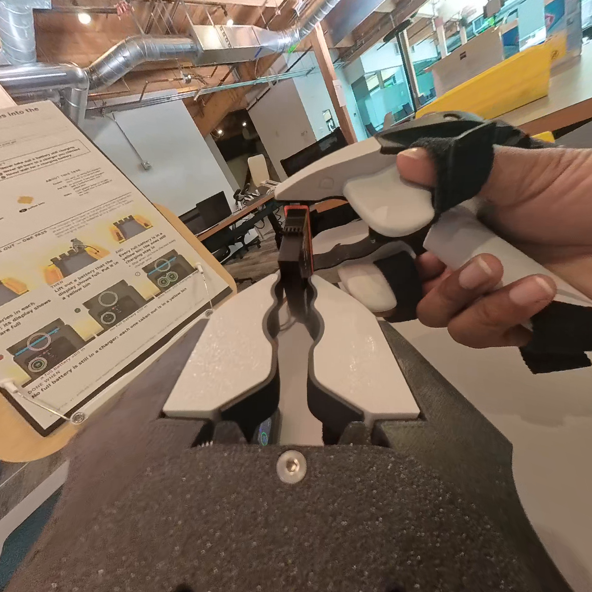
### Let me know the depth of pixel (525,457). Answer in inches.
Around 6.6 inches.

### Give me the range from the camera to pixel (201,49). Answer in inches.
It's about 124.8 inches away.

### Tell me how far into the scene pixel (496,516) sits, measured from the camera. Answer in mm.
Maybe 47 millimetres.

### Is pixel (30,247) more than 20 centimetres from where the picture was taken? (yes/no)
yes

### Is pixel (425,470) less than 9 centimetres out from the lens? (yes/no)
yes

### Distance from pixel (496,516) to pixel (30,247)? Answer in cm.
I get 50.3 centimetres.

